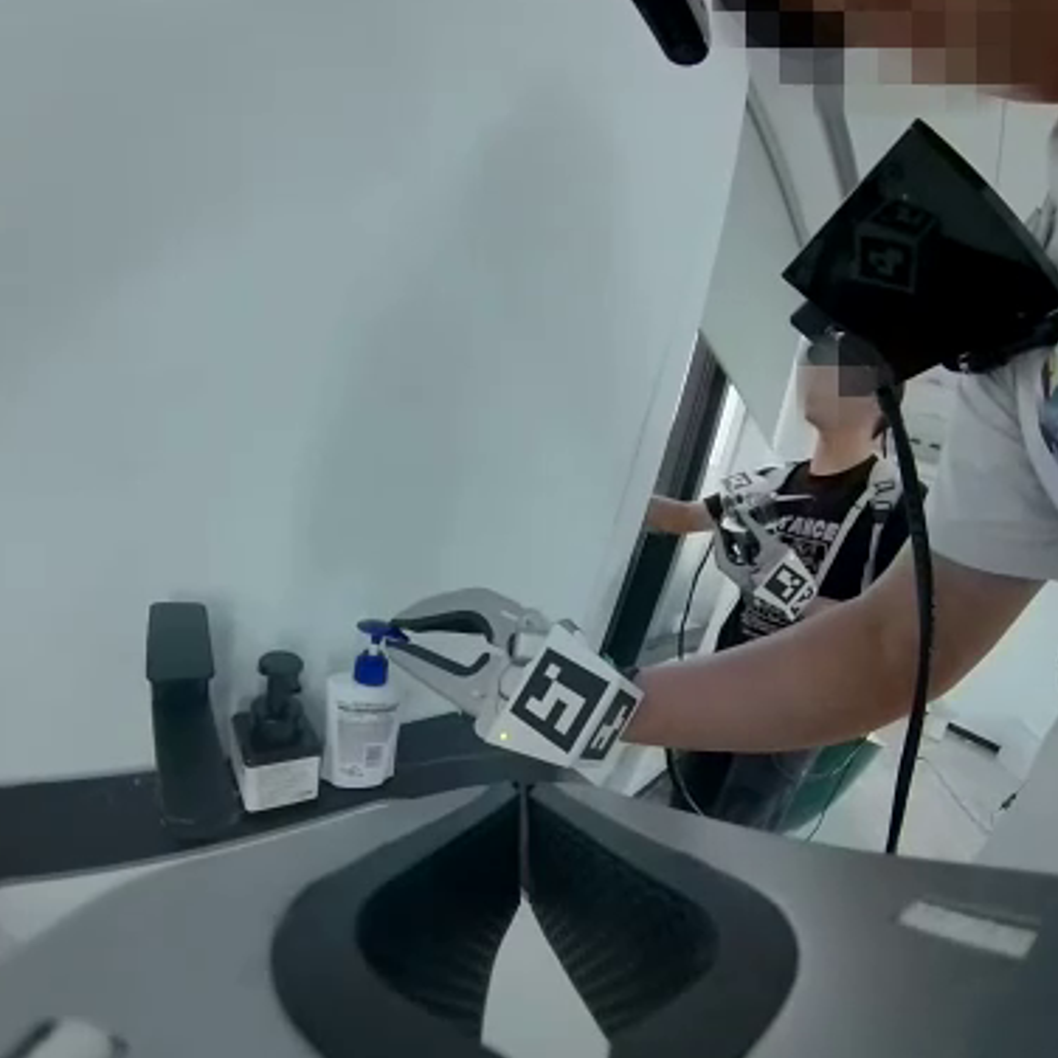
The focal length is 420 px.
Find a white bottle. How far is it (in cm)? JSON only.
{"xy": [364, 730], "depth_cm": 35.6}
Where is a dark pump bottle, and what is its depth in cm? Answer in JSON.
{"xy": [274, 747], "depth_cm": 30.8}
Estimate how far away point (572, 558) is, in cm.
64.2
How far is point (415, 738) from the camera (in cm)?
49.8
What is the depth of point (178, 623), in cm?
25.0
